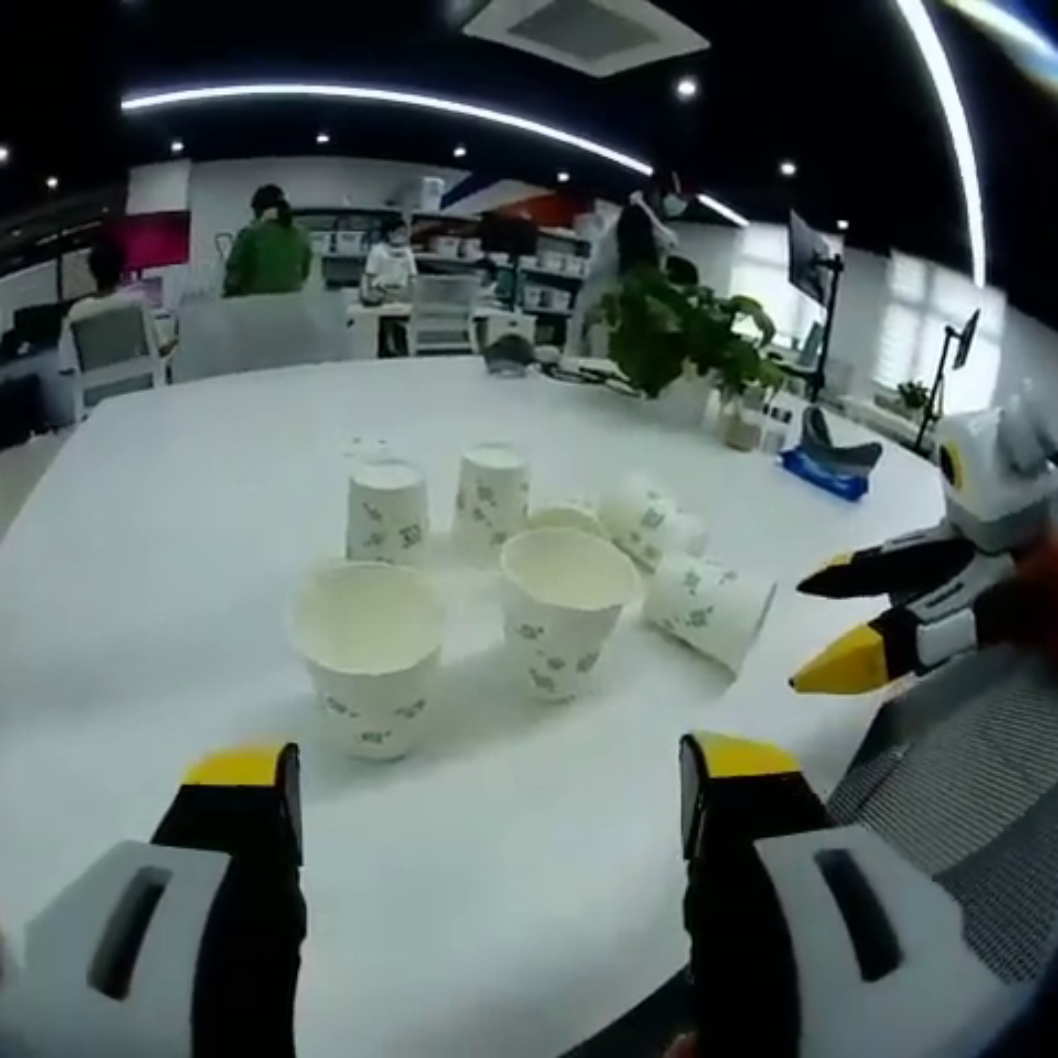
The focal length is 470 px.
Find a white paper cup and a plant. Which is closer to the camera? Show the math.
White paper cup: pixel (490, 505), depth ≈ 35.9 cm
Plant: pixel (666, 329), depth ≈ 70.3 cm
Comparison: 35.9 < 70.3
Closer: white paper cup
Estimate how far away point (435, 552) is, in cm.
39.5
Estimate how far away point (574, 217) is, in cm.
537.5
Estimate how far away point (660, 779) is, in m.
0.219
